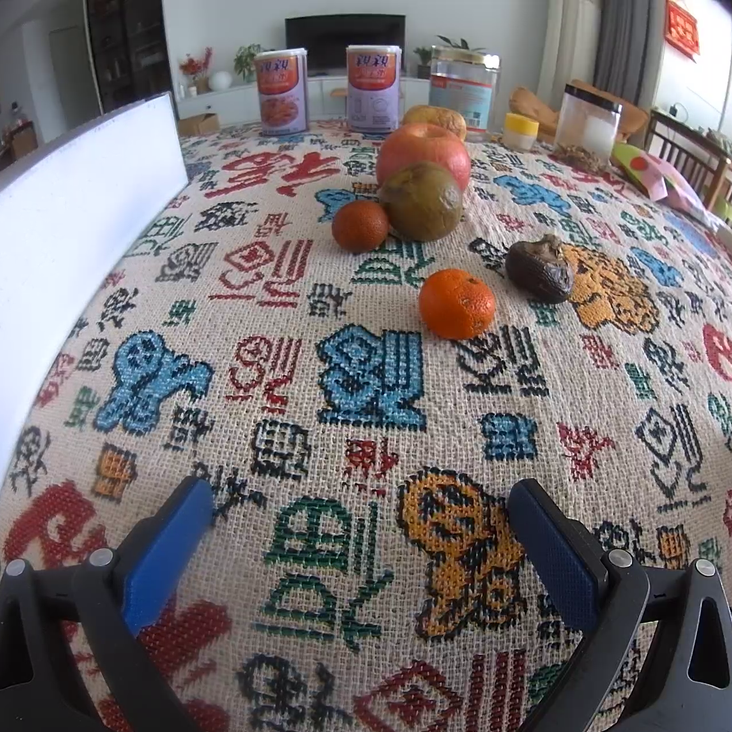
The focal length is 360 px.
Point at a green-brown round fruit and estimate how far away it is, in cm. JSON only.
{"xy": [421, 198], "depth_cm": 17.1}
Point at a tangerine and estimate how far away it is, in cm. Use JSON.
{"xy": [456, 305], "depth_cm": 13.8}
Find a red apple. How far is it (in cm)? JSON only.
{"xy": [418, 141], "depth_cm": 19.4}
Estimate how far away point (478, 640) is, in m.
0.083
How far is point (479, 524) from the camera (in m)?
0.107
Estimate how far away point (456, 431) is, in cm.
12.8
